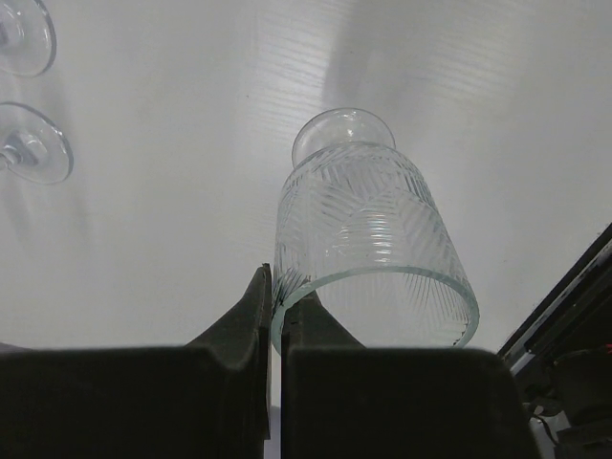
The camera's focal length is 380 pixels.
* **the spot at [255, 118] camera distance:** 272 millimetres
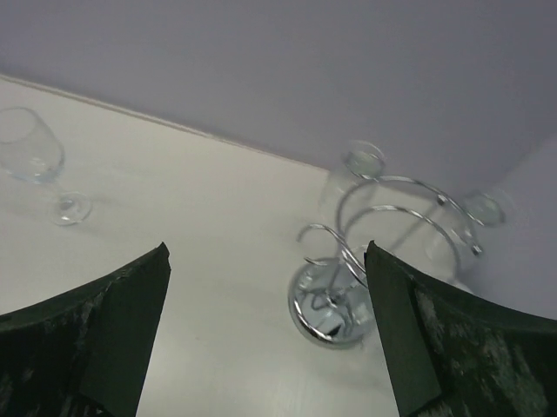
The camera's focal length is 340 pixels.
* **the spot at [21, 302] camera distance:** 496 millimetres
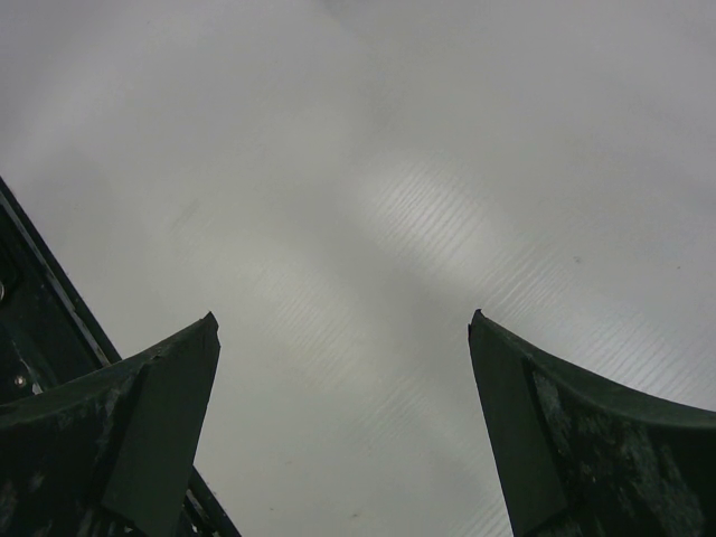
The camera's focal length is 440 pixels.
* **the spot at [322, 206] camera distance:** 350 millimetres
